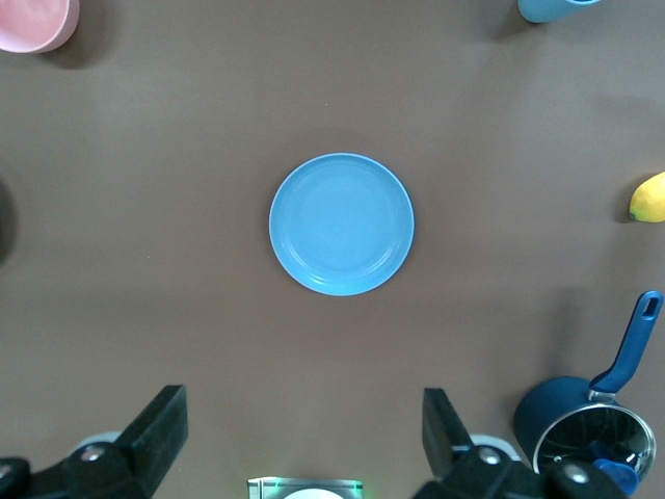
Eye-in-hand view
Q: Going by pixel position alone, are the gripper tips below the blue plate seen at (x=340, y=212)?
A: yes
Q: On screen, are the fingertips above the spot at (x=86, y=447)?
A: yes
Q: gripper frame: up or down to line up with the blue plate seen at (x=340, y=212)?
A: up
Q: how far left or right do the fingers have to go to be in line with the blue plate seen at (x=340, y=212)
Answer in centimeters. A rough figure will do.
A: right by 2 centimeters
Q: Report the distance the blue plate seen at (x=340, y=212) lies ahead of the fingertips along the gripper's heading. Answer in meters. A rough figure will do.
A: 0.41 meters
